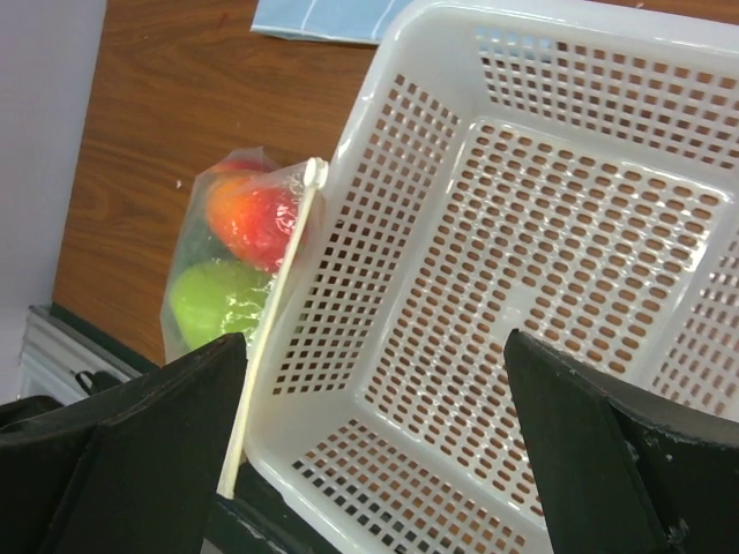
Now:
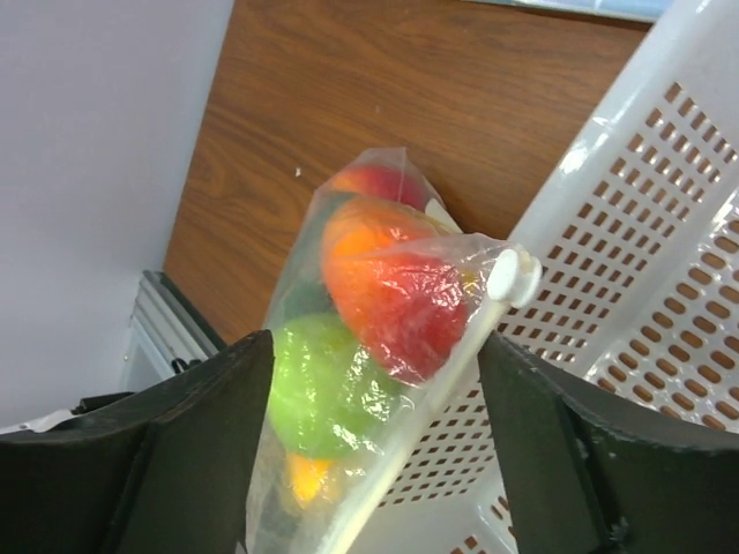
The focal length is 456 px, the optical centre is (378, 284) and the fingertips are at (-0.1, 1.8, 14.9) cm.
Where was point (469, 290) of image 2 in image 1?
[297, 192]
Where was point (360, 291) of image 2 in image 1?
[234, 213]
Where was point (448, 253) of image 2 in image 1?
[283, 175]
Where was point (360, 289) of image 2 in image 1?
[234, 211]
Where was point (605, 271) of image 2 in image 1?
[397, 198]
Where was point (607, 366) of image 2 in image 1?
[410, 289]
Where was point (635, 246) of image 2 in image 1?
[412, 180]
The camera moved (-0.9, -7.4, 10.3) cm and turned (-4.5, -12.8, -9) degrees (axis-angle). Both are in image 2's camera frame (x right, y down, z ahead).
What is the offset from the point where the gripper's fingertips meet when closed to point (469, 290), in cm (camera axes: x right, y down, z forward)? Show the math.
Same point in image 1: (297, 192)
Lens distortion: small
With the camera's turn undone = (297, 192) rotated by (4.5, 12.8, 9) degrees = (417, 152)
Shift in y = 152 − 290 = -138 px
Pixels from centre = 152 − 284 = -132 px
Depth = (focal length × move down − pixels from centre × move ahead) / shift = (456 × (-7.4) − (-132) × 10.3) / (-138) = (-3374.4 − (-1359.6)) / (-138) = -2014.8 / (-138) = 14.6 cm
Right of the camera = (x − centre x) × depth / focal length = (469 − 378) × 14.6 / 456 = 2.9 cm
Down from the camera = (y − centre y) × depth / focal length = (290 − 284) × 14.6 / 456 = 0.2 cm
From the fingertips = (right, down, depth) − fingertips = (2.9, 0.2, 14.6) − (-0.1, 1.8, 14.9) = (3.0, -1.6, -0.3) cm
Between the fingers? maybe
